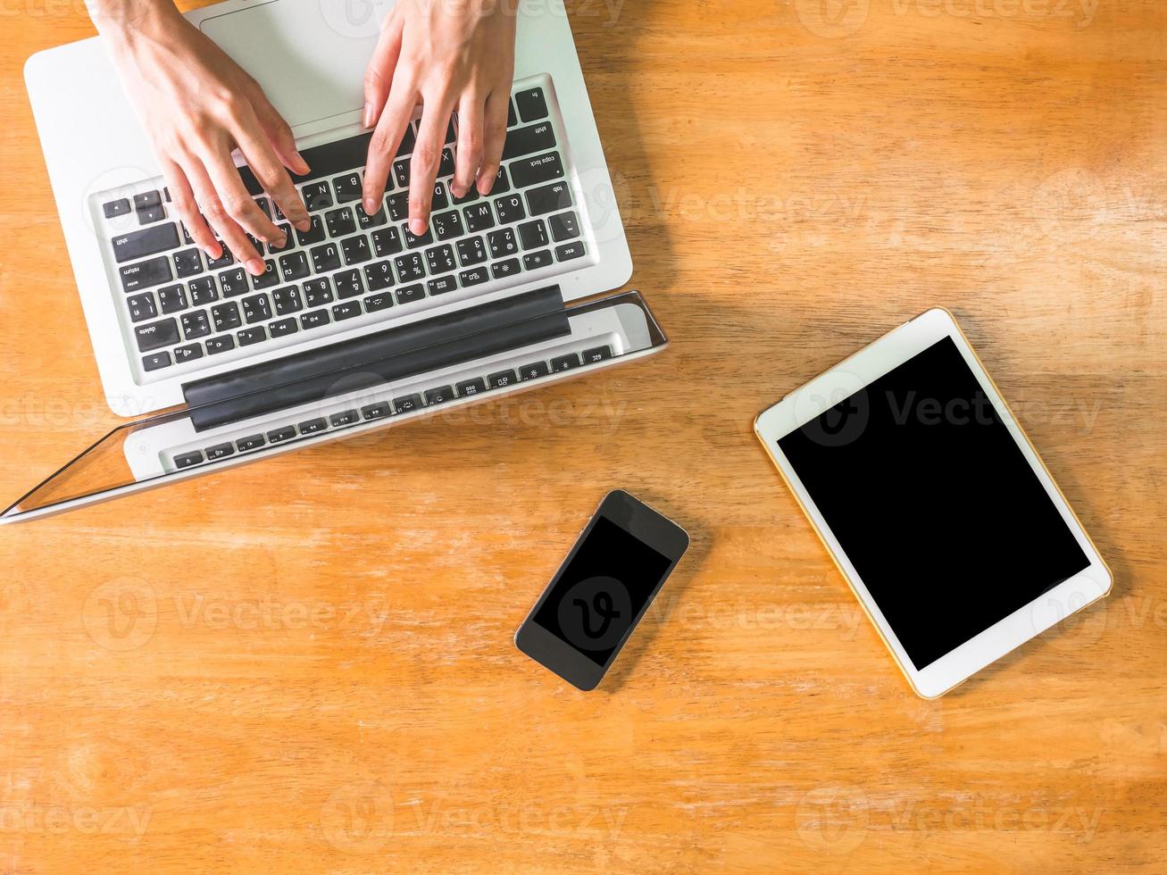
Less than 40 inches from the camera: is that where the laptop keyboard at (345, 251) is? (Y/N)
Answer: Y
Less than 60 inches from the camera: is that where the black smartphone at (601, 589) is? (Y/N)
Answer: Y
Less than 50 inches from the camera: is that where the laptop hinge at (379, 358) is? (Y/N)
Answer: Y
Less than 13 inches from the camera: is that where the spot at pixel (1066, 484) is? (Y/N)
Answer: N
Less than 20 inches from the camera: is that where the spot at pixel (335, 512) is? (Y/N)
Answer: N
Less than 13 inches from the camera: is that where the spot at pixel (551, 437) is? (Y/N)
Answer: N
